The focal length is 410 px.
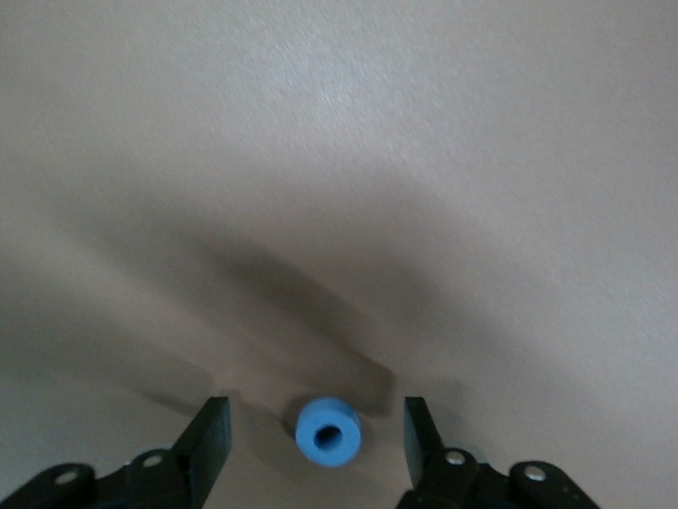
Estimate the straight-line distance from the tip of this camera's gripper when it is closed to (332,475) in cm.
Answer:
2.8

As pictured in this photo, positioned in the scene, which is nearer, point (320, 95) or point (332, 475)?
point (320, 95)

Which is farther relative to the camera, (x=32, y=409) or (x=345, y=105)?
(x=32, y=409)

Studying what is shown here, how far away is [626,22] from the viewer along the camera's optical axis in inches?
5.18

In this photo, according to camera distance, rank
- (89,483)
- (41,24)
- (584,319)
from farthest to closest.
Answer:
(584,319) > (41,24) > (89,483)

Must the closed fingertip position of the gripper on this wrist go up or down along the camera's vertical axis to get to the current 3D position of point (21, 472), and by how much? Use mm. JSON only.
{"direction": "down", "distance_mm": 24}

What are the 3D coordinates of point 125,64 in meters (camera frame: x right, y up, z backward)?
(-0.071, 0.063, -0.132)

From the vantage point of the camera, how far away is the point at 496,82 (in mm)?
135

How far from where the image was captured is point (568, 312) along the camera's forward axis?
0.506 feet

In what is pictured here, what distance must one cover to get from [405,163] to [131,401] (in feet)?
0.452

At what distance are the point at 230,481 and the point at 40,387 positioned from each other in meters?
0.083

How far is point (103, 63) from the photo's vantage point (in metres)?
0.132

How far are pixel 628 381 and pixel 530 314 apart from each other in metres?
0.051

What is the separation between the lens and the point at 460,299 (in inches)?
6.00

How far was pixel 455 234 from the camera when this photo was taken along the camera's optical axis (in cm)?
14.7

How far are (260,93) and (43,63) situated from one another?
0.070m

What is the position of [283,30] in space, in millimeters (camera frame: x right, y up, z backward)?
(-19, 73, -131)

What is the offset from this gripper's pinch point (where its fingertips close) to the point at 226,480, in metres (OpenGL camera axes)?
(-0.038, -0.030, -0.005)

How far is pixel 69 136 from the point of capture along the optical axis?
137mm

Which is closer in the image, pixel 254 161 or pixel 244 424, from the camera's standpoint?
pixel 254 161

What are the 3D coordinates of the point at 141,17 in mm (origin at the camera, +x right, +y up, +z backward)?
(-64, 77, -129)

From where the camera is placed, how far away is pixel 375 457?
167mm

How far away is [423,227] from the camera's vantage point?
0.146 meters

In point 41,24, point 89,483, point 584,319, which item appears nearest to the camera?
point 89,483

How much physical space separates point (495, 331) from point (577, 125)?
0.256 ft

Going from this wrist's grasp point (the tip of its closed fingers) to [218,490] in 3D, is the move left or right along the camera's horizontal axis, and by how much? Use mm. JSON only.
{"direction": "left", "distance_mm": 41}
